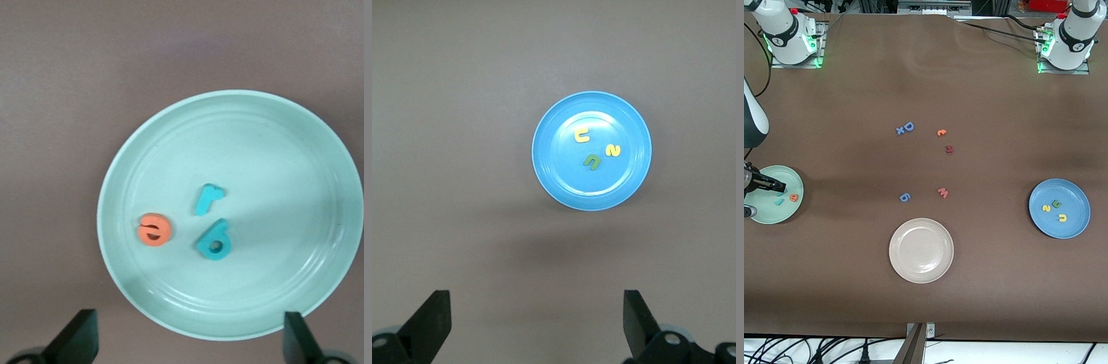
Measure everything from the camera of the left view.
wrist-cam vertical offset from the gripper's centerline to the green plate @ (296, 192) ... 6 centimetres up.
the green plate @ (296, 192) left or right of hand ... Right.
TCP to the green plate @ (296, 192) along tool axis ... 10 centimetres.
